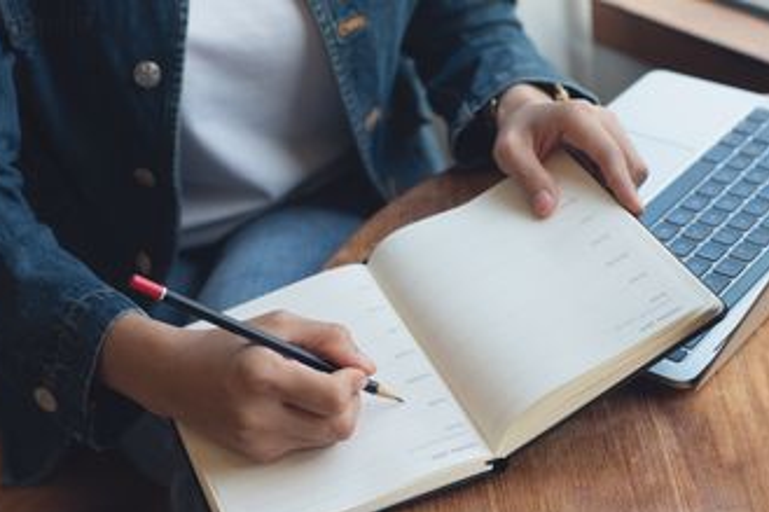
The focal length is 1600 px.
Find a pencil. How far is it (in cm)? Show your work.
Location: (246, 330)
Opposite edges: (129, 279), (403, 400)
Span in the image = √((403 − 129)² + (400 − 279)²) = 300 px
Physical span ≈ 17.0 cm
Distance = focal length × physical span ÷ span in the image = 1600 × 17.0 ÷ 300 = 90.7 cm
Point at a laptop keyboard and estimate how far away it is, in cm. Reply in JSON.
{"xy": [749, 199], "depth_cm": 103.6}
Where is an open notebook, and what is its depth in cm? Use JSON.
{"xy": [461, 351], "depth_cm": 92.9}
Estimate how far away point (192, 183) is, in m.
1.218
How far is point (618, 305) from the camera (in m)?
0.920
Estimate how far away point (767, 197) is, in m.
1.036
